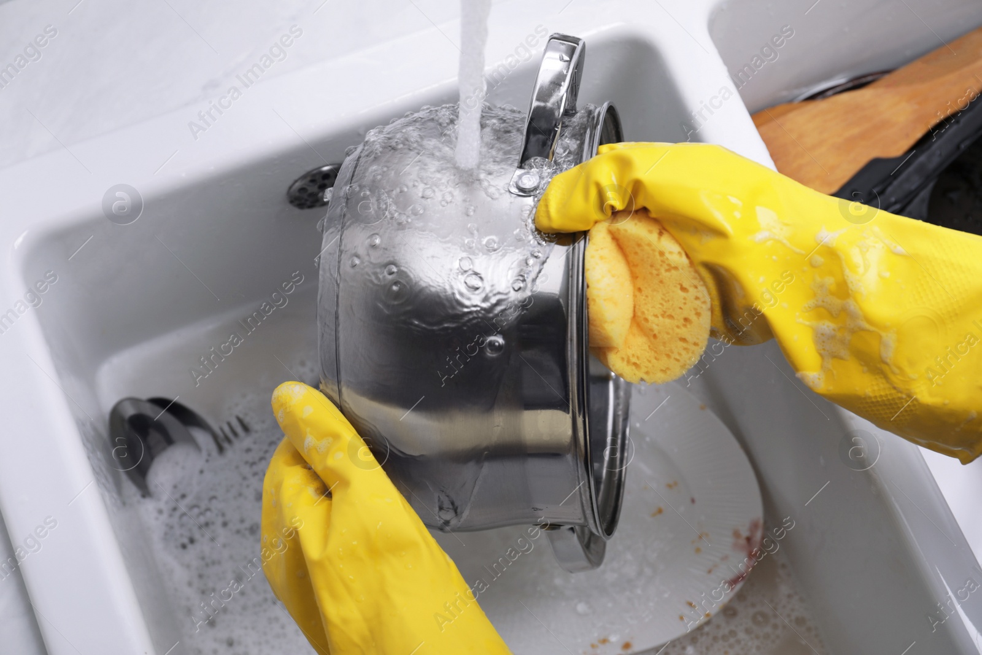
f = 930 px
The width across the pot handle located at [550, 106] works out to 0.8 in.
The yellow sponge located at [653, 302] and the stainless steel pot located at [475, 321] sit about 3.2 in from each other.
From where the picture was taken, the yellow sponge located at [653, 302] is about 16.1 in away.
